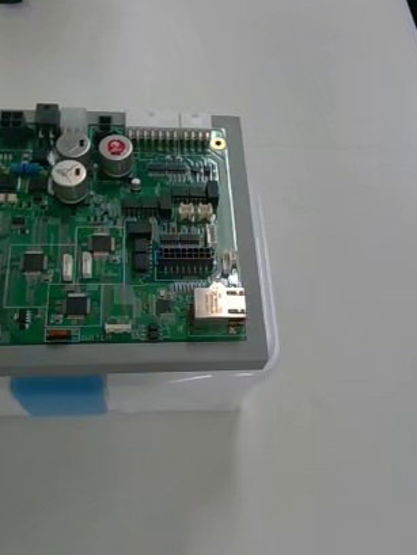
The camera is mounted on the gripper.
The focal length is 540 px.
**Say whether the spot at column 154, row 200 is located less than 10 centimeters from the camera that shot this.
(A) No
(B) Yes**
(A)

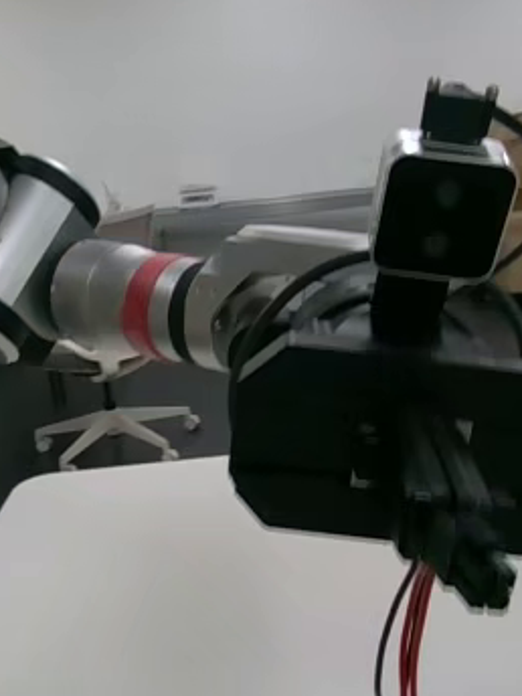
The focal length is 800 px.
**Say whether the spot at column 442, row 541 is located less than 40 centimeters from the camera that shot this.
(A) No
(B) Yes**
(B)

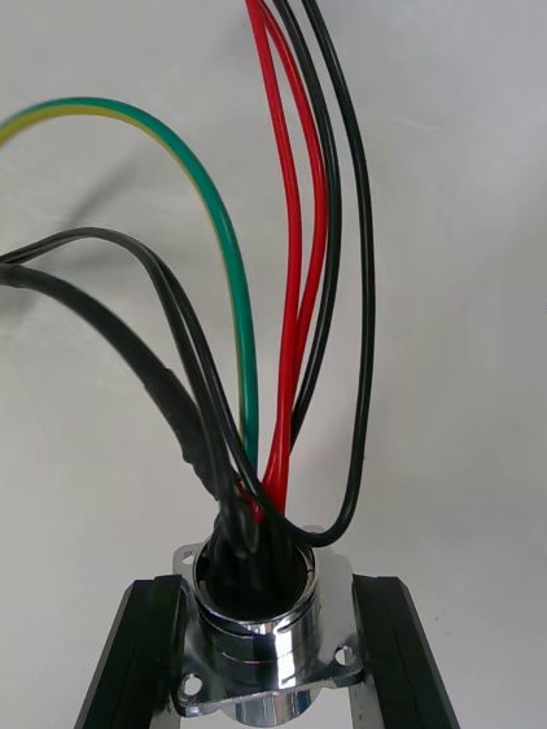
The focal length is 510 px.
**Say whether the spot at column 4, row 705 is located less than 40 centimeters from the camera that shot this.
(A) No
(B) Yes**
(B)

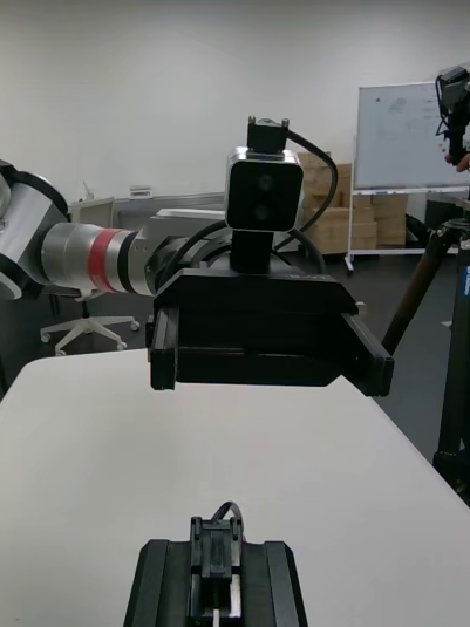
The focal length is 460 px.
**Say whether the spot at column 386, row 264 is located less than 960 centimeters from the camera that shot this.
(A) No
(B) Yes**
(B)

